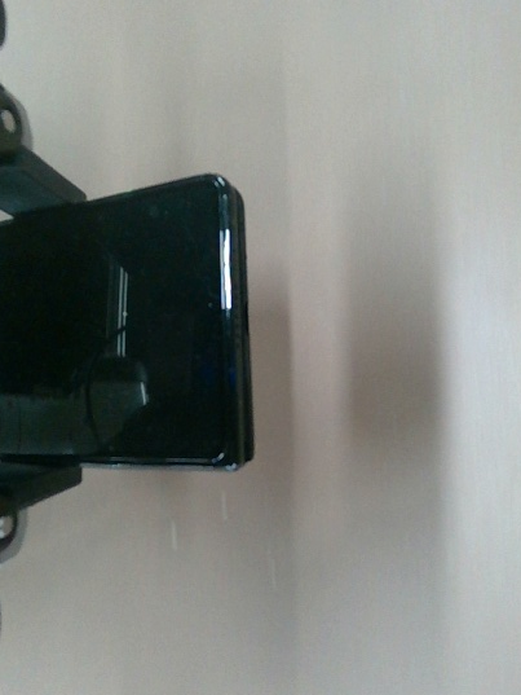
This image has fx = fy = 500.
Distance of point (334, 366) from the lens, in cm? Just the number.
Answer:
18.1
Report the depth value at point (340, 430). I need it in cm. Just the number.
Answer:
17.8
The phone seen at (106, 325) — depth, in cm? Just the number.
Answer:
13.0
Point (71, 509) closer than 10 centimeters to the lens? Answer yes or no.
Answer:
No.
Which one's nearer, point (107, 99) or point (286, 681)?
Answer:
point (286, 681)
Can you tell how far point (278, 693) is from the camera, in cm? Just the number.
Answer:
17.5
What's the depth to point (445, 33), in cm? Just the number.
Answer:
18.0
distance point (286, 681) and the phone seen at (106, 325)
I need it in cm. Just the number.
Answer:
14.4
